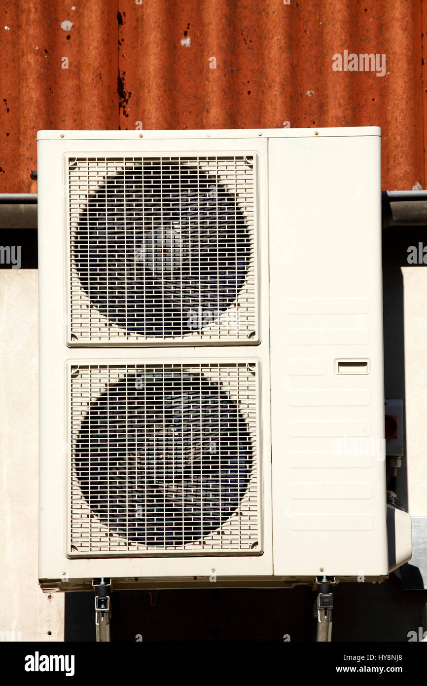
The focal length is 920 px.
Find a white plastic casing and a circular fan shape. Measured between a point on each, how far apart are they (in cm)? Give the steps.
White plastic casing: at (288, 357), depth ≈ 245.3 cm
Circular fan shape: at (163, 458), depth ≈ 241.0 cm
Gap in the image plane ≈ 42.4 cm
Depth gap = 245.3 - 241.0 = 4.3 cm
Straight-line distance = sqrt(gap in the image plane^2 + depth gap^2) = sqrt(42.4^2 + 4.3^2) = 42.6 cm
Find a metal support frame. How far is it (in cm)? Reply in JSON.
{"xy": [102, 608], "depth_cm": 247.8}
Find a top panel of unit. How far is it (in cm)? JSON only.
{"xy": [212, 134], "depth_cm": 248.0}
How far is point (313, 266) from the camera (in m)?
2.458
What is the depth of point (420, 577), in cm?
287.0
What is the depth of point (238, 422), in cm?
243.4
